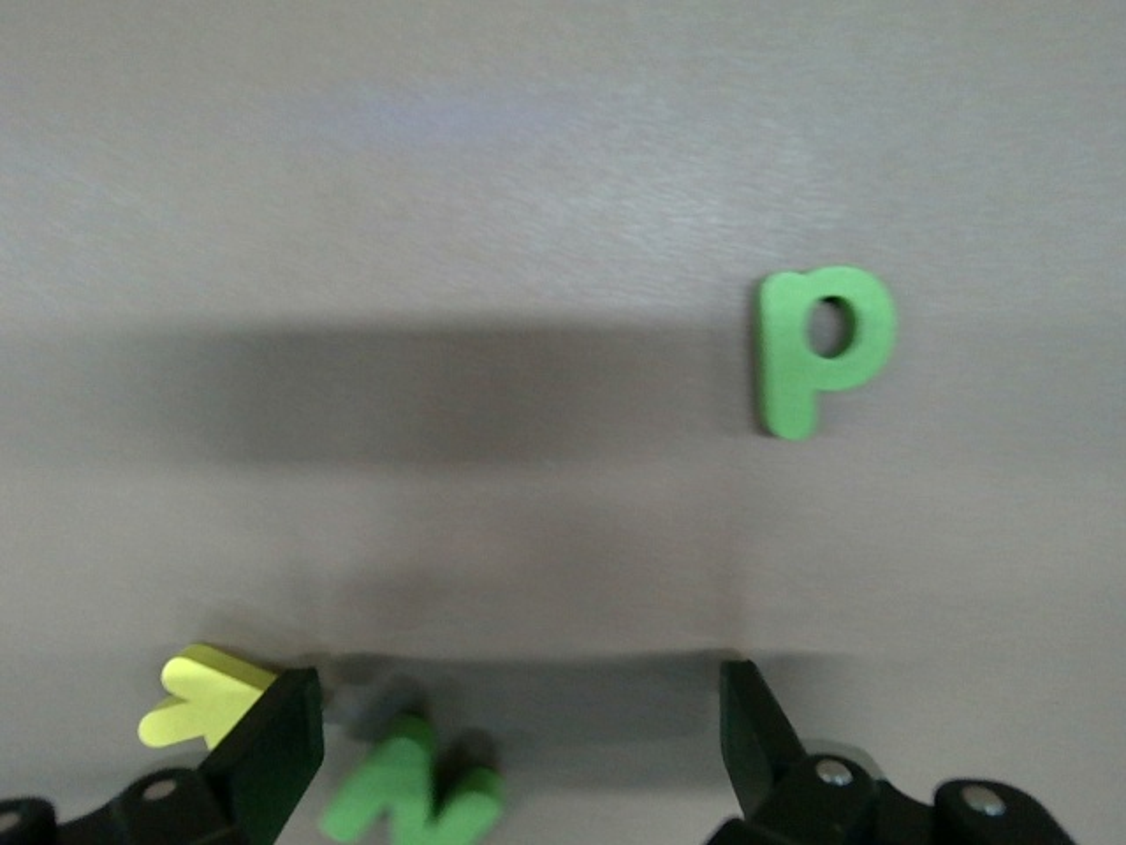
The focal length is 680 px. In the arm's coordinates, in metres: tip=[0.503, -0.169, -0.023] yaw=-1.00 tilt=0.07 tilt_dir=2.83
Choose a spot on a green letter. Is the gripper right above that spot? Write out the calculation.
Green letter: at (416, 789)
Spot straight below the gripper: (522, 673)
Error right in the picture ≈ -0.021 m
Error up in the picture ≈ -0.014 m
Picture right, in the arm's axes = (cos(yaw), sin(yaw)) = (cos(-1.00), sin(-1.00)) = (0.540, -0.841)
Picture up, in the arm's axes = (-sin(yaw), cos(yaw)) = (0.841, 0.540)
Move = error right * picture right + error up * picture up = -0.021 * (0.540, -0.841) + (-0.014) * (0.841, 0.540) = (-0.023, 0.010) m
Goal = tip + move = (0.503, -0.169) + (-0.023, 0.010) = (0.480, -0.159) m
Length of the move = sqrt((-0.023)^2 + 0.010^2) = 0.025 m
Lined up (within 0.02 m)? 0.025 >= 0.02, so no
